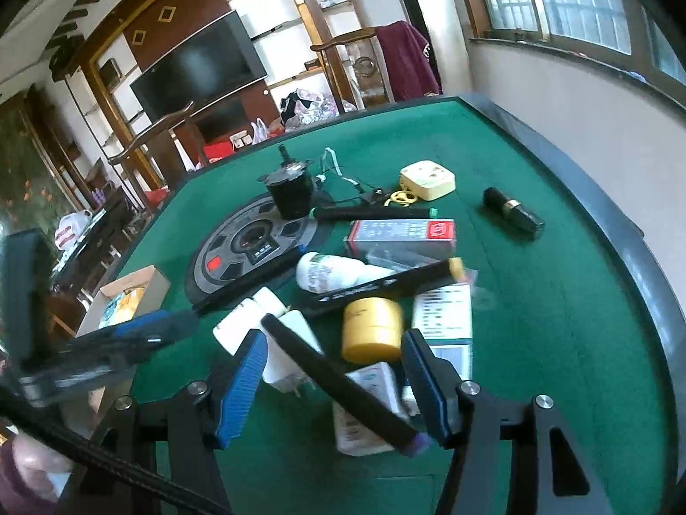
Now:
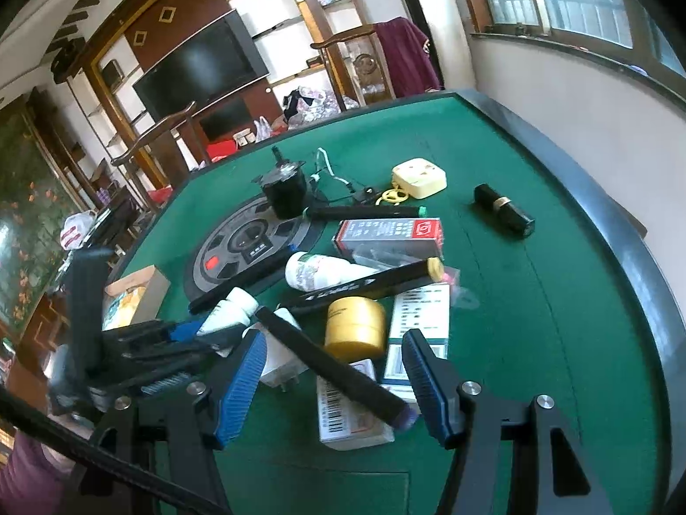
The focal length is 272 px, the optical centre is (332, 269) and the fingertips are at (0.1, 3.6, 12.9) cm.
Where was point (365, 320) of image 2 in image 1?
[385, 322]
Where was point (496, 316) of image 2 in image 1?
[513, 316]
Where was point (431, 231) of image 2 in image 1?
[446, 232]
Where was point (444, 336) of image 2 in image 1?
[468, 336]
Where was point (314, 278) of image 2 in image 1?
[327, 279]
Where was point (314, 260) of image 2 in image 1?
[328, 261]
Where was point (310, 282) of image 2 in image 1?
[323, 283]
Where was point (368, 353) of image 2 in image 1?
[388, 354]
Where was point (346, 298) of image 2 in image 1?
[364, 299]
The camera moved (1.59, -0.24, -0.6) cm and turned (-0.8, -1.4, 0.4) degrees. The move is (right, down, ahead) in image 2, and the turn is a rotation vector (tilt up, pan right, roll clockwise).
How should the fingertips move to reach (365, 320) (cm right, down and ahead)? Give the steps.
Match in image 1: (385, 322)
Lens distortion: small
Corrected for the turn = (385, 322) rotated by (0.8, 1.4, -0.4) degrees = (392, 318)
Shift in x = 392 - 365 = 27 px
Pixels from centre = 392 - 332 = 60 px
Depth = (focal length × move right - pixels from centre × move ahead) / shift = (272 × 1.59 - 60 × (-0.6)) / 27 = (432.48 - (-36)) / 27 = 468.48 / 27 = 17.4 cm
Right of the camera = (x - centre x) × depth / focal length = (365 - 332) × 17.4 / 272 = 2.1 cm
Down from the camera = (y - centre y) × depth / focal length = (320 - 269) × 17.4 / 272 = 3.3 cm
From the fingertips = (right, down, depth) - fingertips = (2.1, 3.3, 17.4) - (0.1, 3.6, 12.9) = (2.0, -0.3, 4.5) cm
Between the fingers? no
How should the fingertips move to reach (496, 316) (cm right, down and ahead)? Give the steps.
Match in image 1: (513, 316)
Lens distortion: too large to triangulate
Depth ≈ 16.1 cm
Right of the camera ≈ 11.3 cm
Down from the camera ≈ 3.2 cm
From the fingertips = (right, down, depth) - fingertips = (11.3, 3.2, 16.1) - (0.1, 3.6, 12.9) = (11.2, -0.4, 3.2) cm
Between the fingers? no
